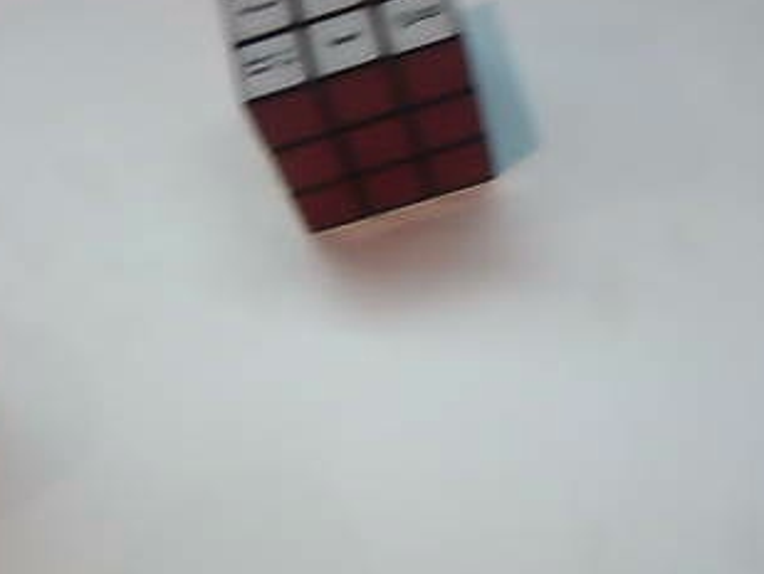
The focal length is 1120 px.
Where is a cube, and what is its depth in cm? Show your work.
Location: (347, 45)
Opposite edges: (239, 91), (460, 26)
Size in pixels = sqrt((460 - 239)^2 + (91 - 26)^2) = 230 px
Real size ≈ 5.5 cm
Distance from the camera = focal length * real size / size in pixels = 1120 * 5.5 / 230 = 26.8 cm
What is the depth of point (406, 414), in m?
0.294
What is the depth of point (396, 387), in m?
0.298
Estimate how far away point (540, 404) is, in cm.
28.7
